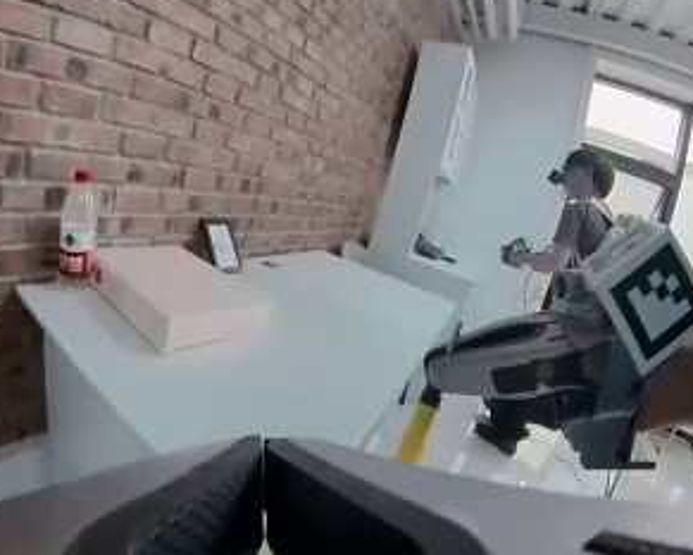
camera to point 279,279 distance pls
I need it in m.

1.04 m.

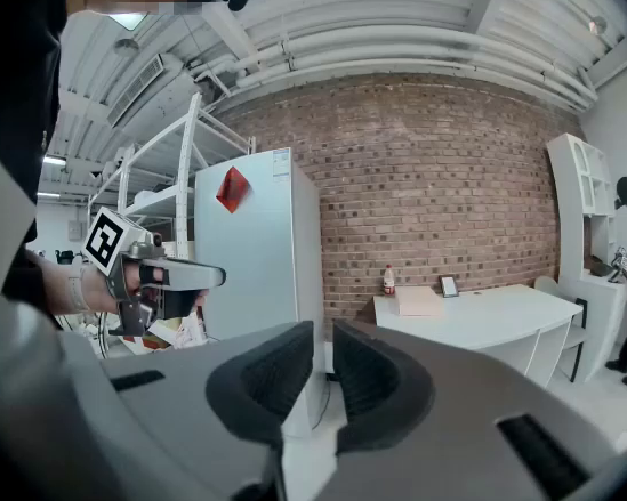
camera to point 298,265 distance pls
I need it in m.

0.70 m.

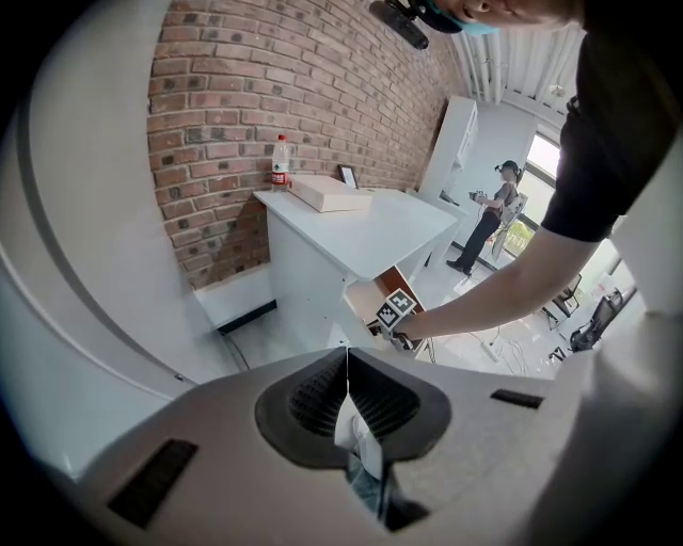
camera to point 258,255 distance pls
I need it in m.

0.79 m.

